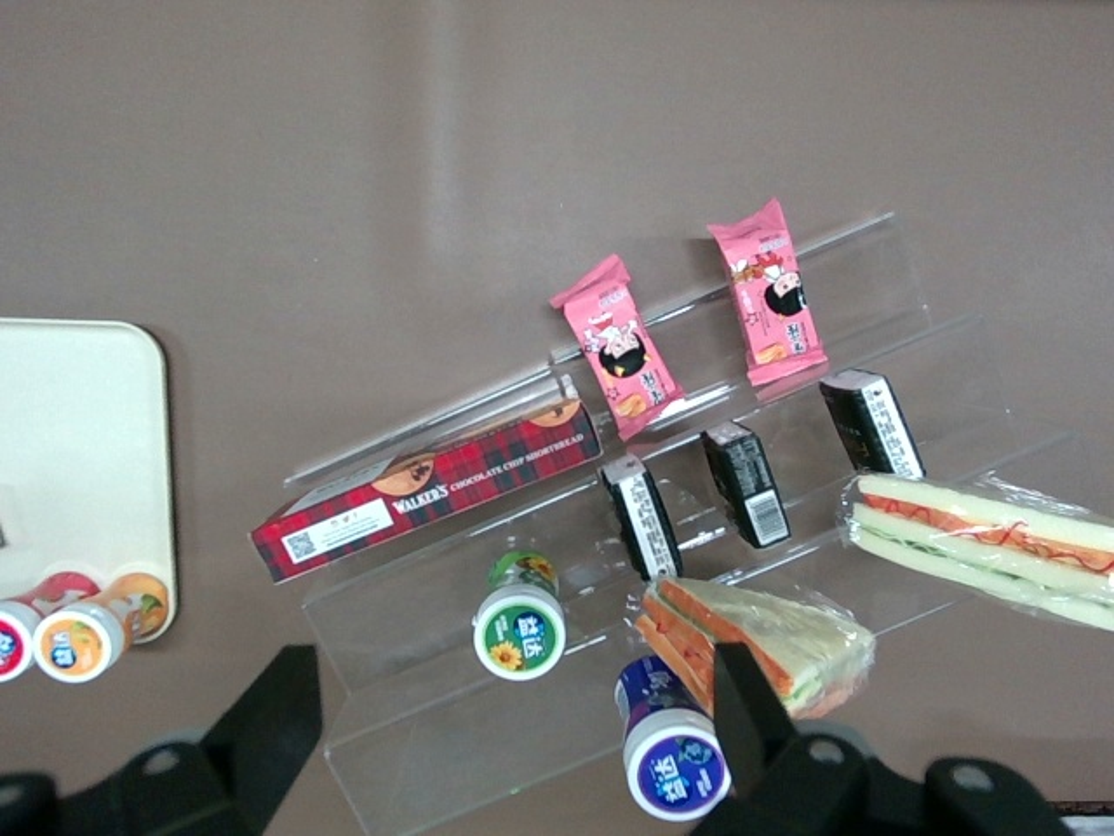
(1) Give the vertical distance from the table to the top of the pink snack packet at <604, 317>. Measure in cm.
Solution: It reaches 6.8 cm.
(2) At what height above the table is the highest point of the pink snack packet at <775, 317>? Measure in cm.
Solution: Its top is 6.8 cm up.
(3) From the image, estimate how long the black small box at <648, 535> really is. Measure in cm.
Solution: It's about 7.8 cm long.
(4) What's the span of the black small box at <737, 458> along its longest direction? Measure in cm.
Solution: I make the black small box at <737, 458> about 8.2 cm.
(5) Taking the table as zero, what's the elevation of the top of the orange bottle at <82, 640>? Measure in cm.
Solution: It reaches 8.6 cm.
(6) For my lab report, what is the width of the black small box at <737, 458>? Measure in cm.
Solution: Looks like 3.1 cm.
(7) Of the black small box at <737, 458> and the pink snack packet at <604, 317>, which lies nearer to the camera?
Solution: The black small box, it seems.
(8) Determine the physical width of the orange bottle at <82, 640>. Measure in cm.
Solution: Looks like 5.1 cm.
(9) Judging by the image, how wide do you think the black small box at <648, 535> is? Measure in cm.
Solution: It's about 2.8 cm across.
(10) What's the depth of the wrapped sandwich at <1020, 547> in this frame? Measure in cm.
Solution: About 35.1 cm.
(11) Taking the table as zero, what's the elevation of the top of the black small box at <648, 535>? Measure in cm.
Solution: It reaches 14.5 cm.
